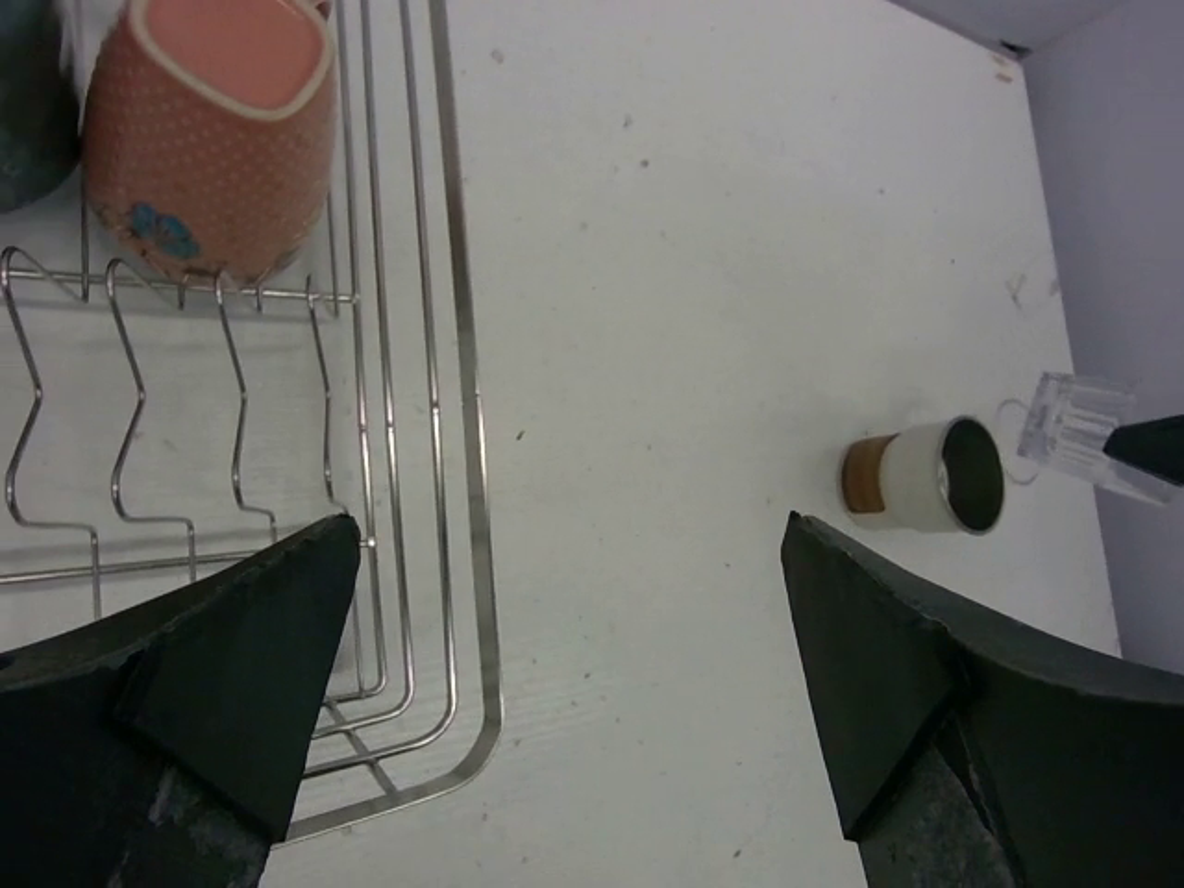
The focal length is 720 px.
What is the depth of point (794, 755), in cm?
46.0
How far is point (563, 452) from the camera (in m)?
0.398
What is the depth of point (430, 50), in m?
0.386
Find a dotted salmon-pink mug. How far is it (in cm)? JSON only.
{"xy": [209, 130], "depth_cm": 20.6}
